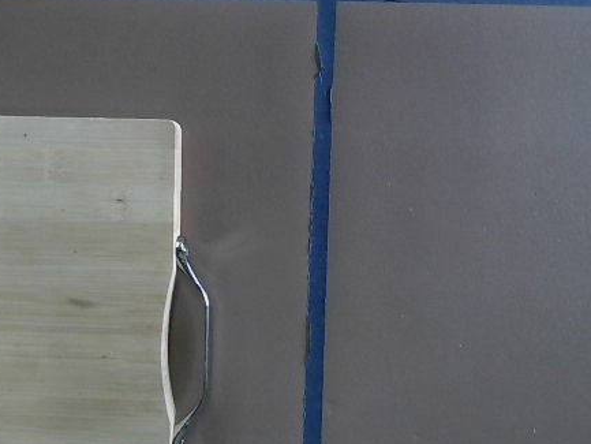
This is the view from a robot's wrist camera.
**Question:** Give the depth of point (190, 335) relative to the camera. Measure in centimeters.
**Answer:** 35.3

**Question:** Need depth of point (149, 36) from the camera. Measure in centimeters.
**Answer:** 34.9

**Question:** Depth reading at point (141, 254)? Measure in centimeters.
**Answer:** 33.8

**Question:** Along the viewing direction, how far away is point (315, 187)? Measure in centimeters.
**Answer:** 35.1

**Question:** Point (416, 250) — depth? Measure in centimeters.
**Answer:** 35.2

**Question:** Find out if point (519, 400) is farther than 58cm from the camera
Answer yes or no.
**Answer:** No.

